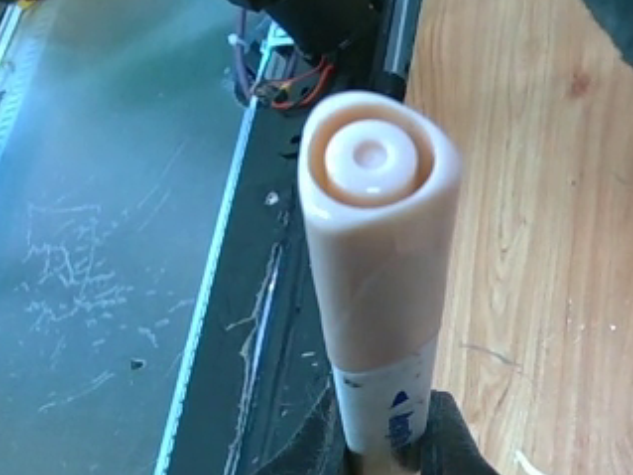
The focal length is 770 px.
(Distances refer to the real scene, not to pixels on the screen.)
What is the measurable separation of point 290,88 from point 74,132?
26.9 centimetres

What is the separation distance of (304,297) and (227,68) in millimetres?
243

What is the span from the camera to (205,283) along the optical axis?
518 mm

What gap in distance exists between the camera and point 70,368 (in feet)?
1.866

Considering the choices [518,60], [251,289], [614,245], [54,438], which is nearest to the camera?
[614,245]

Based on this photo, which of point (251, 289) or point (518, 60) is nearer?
point (518, 60)

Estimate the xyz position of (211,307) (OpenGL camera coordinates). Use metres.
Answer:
(-0.065, -0.045, -0.503)

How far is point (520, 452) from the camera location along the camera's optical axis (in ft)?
1.082

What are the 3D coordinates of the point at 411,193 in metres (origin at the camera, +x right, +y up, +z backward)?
(0.007, 0.003, -0.056)

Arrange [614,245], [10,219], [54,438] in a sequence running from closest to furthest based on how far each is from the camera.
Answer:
[614,245]
[54,438]
[10,219]

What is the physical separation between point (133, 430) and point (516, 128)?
0.298 m

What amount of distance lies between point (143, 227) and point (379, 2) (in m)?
0.235

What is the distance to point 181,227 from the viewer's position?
56.6 cm

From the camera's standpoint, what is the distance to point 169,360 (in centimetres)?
50.6

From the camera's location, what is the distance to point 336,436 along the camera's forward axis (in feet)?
0.381

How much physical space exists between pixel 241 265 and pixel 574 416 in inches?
9.80

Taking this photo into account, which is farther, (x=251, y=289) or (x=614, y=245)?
(x=251, y=289)

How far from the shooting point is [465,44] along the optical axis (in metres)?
0.477

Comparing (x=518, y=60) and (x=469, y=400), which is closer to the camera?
(x=469, y=400)

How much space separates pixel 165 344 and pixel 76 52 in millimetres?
410

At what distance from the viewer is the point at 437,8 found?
1.669 feet

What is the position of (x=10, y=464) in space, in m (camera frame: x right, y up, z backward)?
(-0.212, -0.159, -0.559)

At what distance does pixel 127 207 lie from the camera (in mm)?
621
